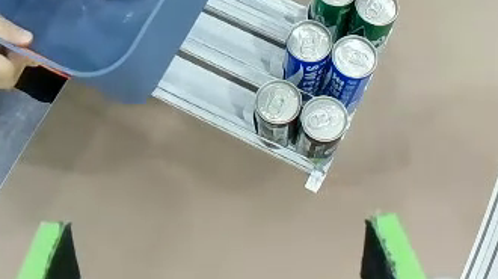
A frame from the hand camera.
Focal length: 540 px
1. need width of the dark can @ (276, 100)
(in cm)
4.7 cm.
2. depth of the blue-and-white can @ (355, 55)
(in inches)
23.0 in.
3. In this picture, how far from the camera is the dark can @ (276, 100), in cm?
58.9 cm.
